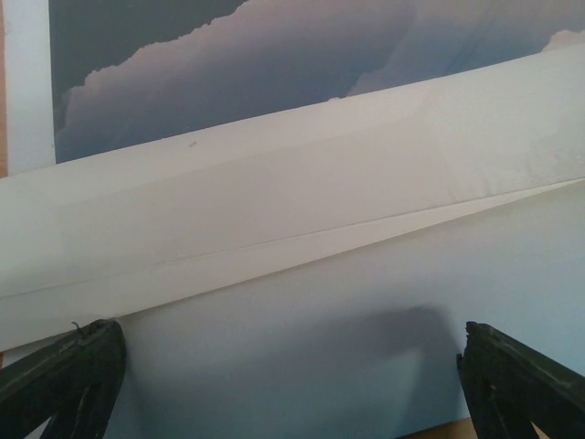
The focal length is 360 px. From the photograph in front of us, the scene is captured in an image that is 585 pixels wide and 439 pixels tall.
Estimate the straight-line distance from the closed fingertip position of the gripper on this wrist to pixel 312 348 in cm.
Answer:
0.6

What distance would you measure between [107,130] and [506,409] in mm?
134

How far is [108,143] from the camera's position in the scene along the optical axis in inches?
4.47

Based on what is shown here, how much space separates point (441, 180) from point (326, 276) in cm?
4.9

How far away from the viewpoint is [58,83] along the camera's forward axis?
11.9 cm

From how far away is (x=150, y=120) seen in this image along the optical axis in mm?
117

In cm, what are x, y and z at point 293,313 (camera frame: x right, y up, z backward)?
(0.1, -2.7, -10.0)

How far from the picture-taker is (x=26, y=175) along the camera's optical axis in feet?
0.357

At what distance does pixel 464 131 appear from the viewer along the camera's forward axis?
4.74 inches

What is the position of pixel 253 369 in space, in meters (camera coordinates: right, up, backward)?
(-0.010, -0.041, -0.096)

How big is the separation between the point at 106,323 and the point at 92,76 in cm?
8.2

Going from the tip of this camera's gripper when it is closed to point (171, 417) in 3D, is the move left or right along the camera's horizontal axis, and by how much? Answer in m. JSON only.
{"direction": "left", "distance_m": 0.032}

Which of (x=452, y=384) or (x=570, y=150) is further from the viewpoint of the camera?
(x=570, y=150)

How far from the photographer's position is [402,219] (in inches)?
4.33

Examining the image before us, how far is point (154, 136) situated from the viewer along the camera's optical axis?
0.378ft

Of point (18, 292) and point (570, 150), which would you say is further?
point (570, 150)

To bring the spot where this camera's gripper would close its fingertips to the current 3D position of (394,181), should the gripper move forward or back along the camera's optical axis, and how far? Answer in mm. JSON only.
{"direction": "forward", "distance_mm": 18}

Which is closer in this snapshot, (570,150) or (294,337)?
(294,337)

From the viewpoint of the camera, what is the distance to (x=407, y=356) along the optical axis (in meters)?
0.099

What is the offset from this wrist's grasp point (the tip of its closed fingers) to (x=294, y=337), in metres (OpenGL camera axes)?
(0.001, 0.001, -0.003)

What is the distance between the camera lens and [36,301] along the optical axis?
9.9 cm

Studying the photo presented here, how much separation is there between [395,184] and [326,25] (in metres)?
0.066

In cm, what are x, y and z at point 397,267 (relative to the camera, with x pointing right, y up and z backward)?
(3.2, -1.5, -10.6)

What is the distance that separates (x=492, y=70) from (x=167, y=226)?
0.126 metres

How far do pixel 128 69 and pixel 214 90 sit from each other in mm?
31
